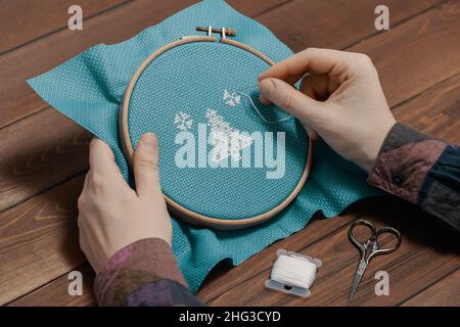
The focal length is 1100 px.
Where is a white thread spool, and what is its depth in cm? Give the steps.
Position in the image: (292, 273)
Edge pixels: (265, 282), (320, 266)
Apparent size = √((320 - 265)² + (282 - 266)²) = 57 px
Actual size ≈ 5.3 cm
Depth = focal length × actual size / apparent size = 1100 × 5.3 / 57 = 102.3 cm
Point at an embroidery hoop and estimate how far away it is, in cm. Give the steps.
Position in the image: (170, 201)
Edge pixels: (164, 46), (243, 226)
Apparent size = √((243 - 164)² + (226 - 46)²) = 197 px
Actual size ≈ 18.1 cm
Depth = focal length × actual size / apparent size = 1100 × 18.1 / 197 = 101.1 cm
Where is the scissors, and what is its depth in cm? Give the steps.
Position in the image: (370, 248)
Edge pixels: (349, 299), (384, 227)
Apparent size = √((384 - 349)² + (299 - 227)²) = 80 px
Actual size ≈ 7.6 cm
Depth = focal length × actual size / apparent size = 1100 × 7.6 / 80 = 104.5 cm
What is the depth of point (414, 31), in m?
1.20
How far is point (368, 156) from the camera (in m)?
1.03
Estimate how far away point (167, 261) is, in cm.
94.2
